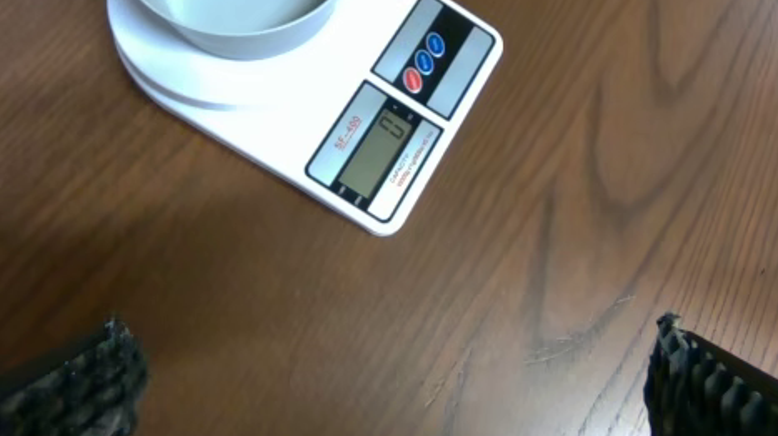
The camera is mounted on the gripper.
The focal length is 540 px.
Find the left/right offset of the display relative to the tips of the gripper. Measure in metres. 0.009 m left
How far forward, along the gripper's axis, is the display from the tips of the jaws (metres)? 0.217 m
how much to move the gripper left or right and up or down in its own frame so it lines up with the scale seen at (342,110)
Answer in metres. 0.033 m left, 0.036 m down
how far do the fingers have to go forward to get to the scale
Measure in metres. 0.224 m
